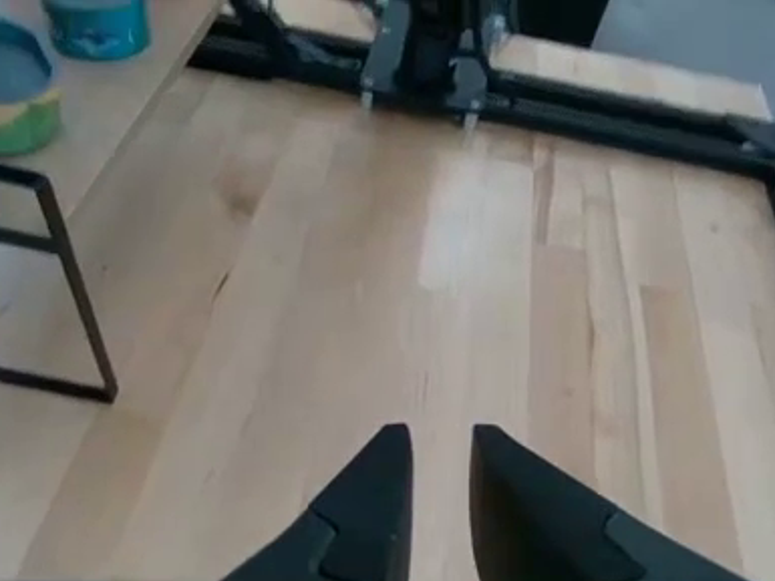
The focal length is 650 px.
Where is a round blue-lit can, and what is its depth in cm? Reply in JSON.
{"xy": [111, 43], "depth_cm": 39.5}
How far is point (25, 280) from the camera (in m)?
0.476
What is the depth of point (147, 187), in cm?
55.1
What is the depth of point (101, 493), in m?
0.389
